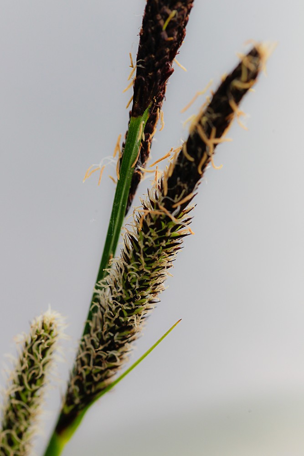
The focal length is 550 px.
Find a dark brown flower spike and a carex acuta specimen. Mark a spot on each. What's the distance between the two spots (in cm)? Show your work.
Dark brown flower spike: at (210, 131), depth ≈ 4.7 cm
Carex acuta specimen: at (152, 247), depth ≈ 5.4 cm
Difference across the image ≈ 1.1 cm
Depth difference = 5.4 − 4.7 = 0.7 cm
Total distance = √(difference across the image² + depth difference²) = √(1.1² + 0.7²) = 1.3 cm
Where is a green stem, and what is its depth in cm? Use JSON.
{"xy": [121, 196], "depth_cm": 5.7}
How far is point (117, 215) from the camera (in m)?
0.058
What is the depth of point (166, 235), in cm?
5.4
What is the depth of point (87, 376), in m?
0.060
